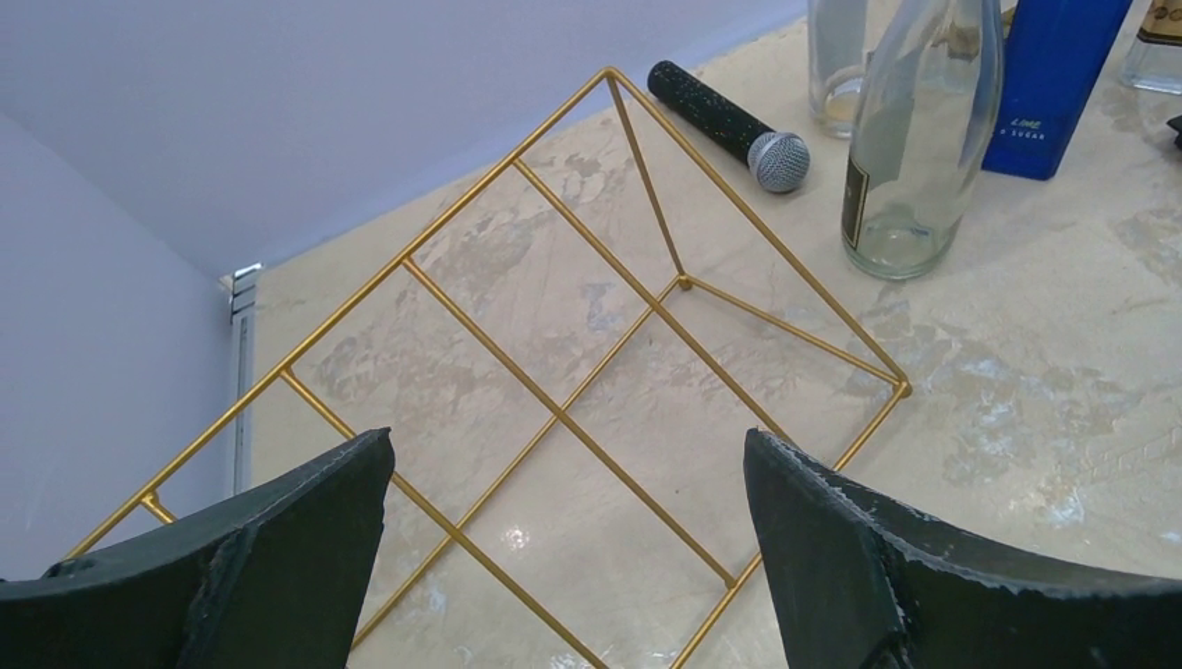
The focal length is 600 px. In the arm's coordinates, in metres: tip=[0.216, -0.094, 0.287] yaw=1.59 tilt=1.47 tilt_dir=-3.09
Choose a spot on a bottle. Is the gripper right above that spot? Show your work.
Bottle: at (929, 101)
Spot straight below the gripper: (711, 632)
Gap right in the image ≈ 0.173 m
Gap up in the image ≈ 0.244 m
Image right, in the arm's axes = (cos(yaw), sin(yaw)) = (cos(1.59), sin(1.59)) = (-0.019, 1.000)
Image up, in the arm's axes = (-sin(yaw), cos(yaw)) = (-1.000, -0.019)
Move = gap right × image right + gap up × image up = 0.173 × (-0.019, 1.000) + 0.244 × (-1.000, -0.019) = (-0.247, 0.168) m
Goal = tip + move = (0.216, -0.094) + (-0.247, 0.168) = (-0.031, 0.074) m
Distance to move = √((-0.247)² + 0.168²) = 0.299 m
Lined up (within 0.02 m)? 0.299 ≥ 0.02, so no
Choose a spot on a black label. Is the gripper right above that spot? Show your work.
Black label: at (855, 174)
Spot straight below the gripper: (711, 632)
Gap right in the image ≈ 0.139 m
Gap up in the image ≈ 0.261 m
Image right, in the arm's axes = (cos(yaw), sin(yaw)) = (cos(1.59), sin(1.59)) = (-0.019, 1.000)
Image up, in the arm's axes = (-sin(yaw), cos(yaw)) = (-1.000, -0.019)
Move = gap right × image right + gap up × image up = 0.139 × (-0.019, 1.000) + 0.261 × (-1.000, -0.019) = (-0.264, 0.134) m
Goal = tip + move = (0.216, -0.094) + (-0.264, 0.134) = (-0.048, 0.040) m
Distance to move = √((-0.264)² + 0.134²) = 0.296 m
Lined up (within 0.02 m)? 0.296 ≥ 0.02, so no
